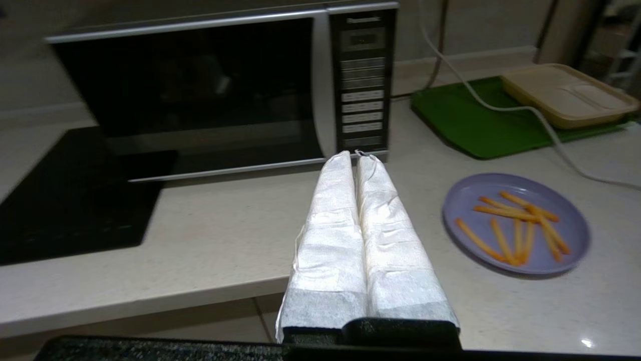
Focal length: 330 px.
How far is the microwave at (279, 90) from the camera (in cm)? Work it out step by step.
Real span: about 47.3 cm
Opposite edges: (77, 90), (390, 90)
Span in pixels = 390 - 77 = 313 px
Distance from the camera = focal length * real span / span in pixels = 330 * 47.3 / 313 = 49.9 cm
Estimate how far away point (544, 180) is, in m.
0.560
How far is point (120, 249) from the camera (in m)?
0.504
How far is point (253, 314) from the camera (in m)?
0.509
